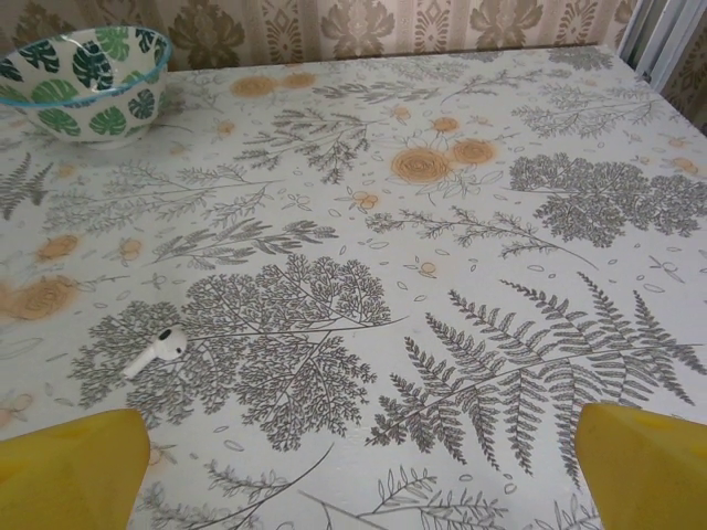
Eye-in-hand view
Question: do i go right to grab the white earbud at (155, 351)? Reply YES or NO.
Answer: NO

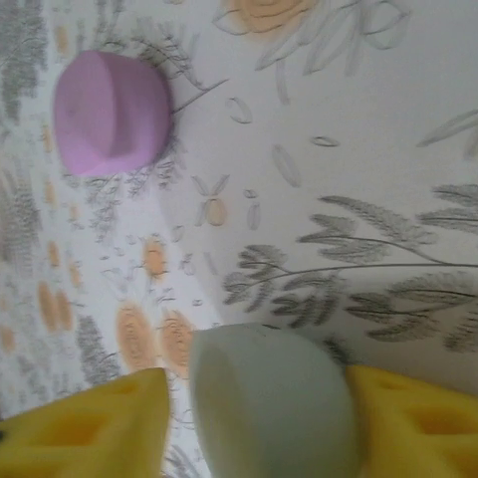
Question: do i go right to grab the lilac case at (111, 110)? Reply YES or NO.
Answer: NO

